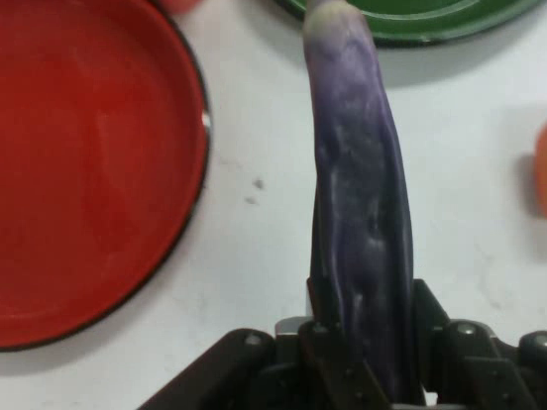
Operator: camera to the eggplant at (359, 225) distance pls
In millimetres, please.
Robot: The eggplant at (359, 225) sits about 166 mm away.
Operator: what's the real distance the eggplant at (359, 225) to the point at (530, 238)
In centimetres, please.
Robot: They're about 21.8 cm apart.
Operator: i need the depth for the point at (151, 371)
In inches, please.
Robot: I'd estimate 14.1 in.
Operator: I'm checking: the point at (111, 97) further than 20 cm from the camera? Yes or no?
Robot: Yes
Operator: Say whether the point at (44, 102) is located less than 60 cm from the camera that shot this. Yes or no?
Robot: Yes
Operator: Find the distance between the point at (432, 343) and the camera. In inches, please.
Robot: Approximately 5.8 in.
